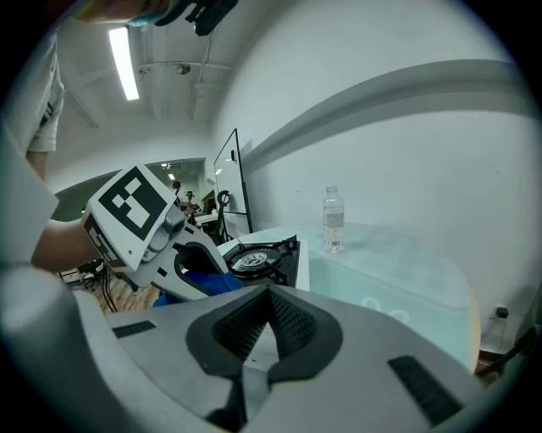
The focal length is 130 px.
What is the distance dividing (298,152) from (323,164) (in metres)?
0.27

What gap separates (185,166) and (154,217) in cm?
546.3

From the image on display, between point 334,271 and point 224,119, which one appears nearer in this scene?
point 334,271

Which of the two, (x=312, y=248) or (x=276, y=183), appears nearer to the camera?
(x=312, y=248)

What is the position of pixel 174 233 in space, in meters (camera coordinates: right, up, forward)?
(-0.114, -0.016, 0.130)

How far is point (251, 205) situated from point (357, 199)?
143.9cm

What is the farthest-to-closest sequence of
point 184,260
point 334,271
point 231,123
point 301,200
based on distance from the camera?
point 231,123, point 301,200, point 334,271, point 184,260

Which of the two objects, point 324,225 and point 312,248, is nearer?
point 324,225

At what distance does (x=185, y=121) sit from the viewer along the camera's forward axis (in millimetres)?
2255

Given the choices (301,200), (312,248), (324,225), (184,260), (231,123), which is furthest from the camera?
(231,123)

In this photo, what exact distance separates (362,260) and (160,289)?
471 mm

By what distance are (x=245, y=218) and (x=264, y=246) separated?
6.004ft

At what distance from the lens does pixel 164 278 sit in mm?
107

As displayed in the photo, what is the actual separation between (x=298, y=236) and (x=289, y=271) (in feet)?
1.47

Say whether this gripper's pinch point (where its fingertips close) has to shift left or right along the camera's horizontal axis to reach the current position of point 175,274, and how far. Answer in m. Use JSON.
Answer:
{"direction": "left", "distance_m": 0.101}

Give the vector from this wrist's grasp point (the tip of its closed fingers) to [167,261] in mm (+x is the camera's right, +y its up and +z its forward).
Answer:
(-110, 6, 11)

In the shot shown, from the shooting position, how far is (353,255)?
0.38 metres

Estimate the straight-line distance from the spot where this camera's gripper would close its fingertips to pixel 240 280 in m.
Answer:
0.14

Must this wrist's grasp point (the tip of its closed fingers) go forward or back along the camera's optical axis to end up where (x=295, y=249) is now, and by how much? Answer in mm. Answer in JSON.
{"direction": "forward", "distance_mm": 216}

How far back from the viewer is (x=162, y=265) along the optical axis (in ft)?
0.36

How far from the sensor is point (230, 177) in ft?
4.81

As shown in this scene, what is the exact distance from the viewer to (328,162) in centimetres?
77.9

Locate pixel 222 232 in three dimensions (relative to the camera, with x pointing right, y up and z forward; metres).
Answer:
(-0.624, -0.165, 1.588)

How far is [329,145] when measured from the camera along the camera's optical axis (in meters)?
0.73

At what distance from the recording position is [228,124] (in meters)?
1.68

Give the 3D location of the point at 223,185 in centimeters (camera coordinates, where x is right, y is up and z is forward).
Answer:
(-68.4, 51.0, 178.0)

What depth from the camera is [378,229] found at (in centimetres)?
54.3
